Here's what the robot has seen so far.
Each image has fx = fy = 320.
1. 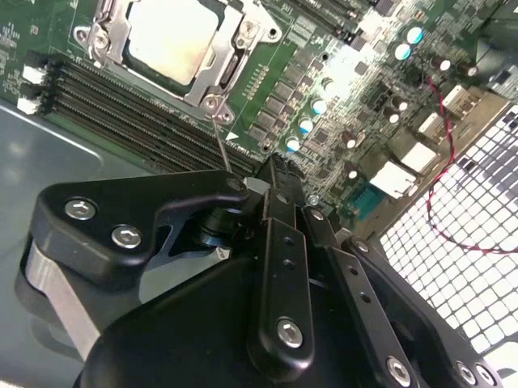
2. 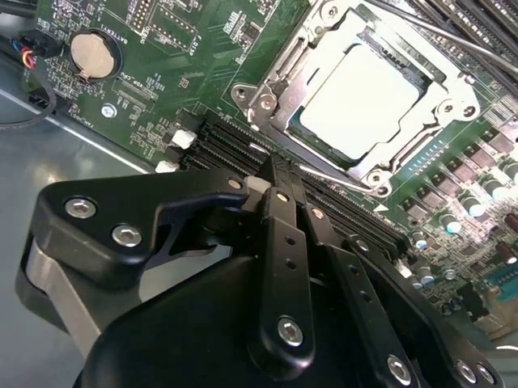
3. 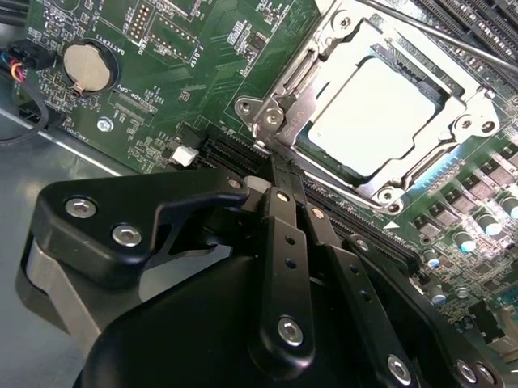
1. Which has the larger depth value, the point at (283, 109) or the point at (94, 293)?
the point at (283, 109)
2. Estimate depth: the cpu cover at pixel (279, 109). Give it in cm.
14.0 cm
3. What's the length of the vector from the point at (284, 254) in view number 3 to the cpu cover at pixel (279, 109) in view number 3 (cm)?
7.6 cm
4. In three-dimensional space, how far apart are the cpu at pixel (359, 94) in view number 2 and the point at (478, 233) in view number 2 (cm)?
12.0 cm
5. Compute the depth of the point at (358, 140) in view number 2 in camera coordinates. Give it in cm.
15.6 cm
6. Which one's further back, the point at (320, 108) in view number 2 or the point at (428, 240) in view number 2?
the point at (428, 240) in view number 2
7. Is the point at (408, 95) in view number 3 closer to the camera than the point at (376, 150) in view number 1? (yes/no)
yes
